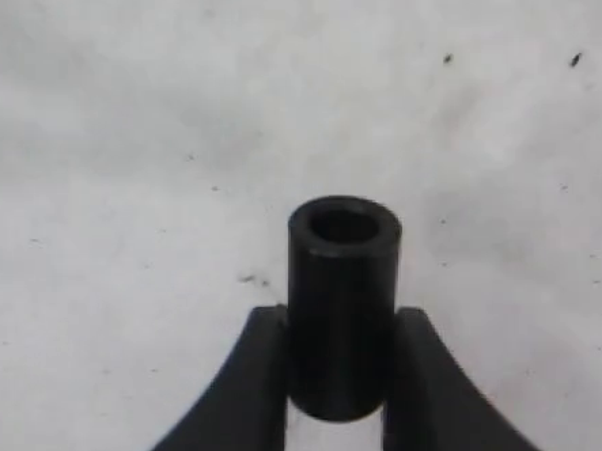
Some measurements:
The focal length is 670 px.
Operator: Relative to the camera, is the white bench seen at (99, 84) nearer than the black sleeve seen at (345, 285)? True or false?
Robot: False.
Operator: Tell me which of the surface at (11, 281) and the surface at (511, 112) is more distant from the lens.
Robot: The surface at (11, 281).
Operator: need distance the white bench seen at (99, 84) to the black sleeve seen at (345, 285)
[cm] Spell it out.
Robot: Nine centimetres.
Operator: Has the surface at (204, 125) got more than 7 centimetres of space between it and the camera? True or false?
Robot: True.
